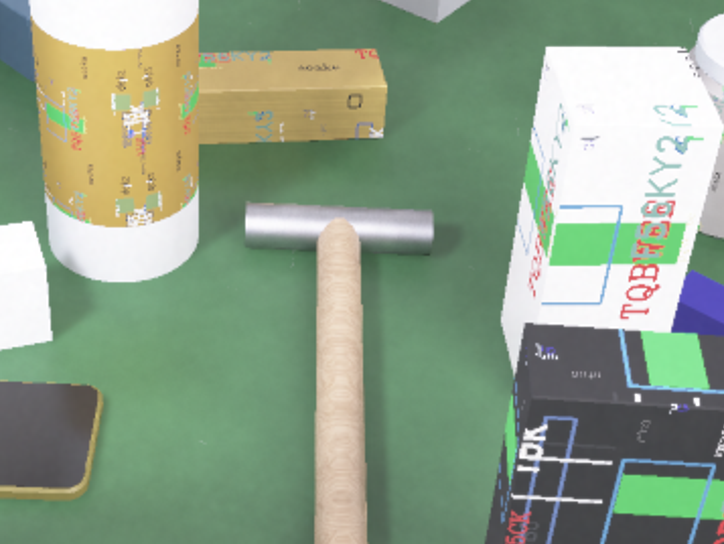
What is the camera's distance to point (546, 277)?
743 millimetres

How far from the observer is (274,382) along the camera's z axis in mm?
803

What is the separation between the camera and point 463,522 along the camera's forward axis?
737 mm

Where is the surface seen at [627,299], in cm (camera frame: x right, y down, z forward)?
(13.5, 1.4, 75.8)

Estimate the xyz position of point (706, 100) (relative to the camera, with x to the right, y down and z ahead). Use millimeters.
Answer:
(164, -82, 709)

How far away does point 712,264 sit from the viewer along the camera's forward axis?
35.72 inches

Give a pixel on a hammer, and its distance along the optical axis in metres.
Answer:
[339,421], 0.749 metres

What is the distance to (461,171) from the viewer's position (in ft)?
3.165

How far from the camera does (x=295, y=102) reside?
3.142 ft

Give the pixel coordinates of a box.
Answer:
(625, 520)

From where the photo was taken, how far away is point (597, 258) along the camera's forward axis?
0.739 metres

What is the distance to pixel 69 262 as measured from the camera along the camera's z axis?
0.860 metres
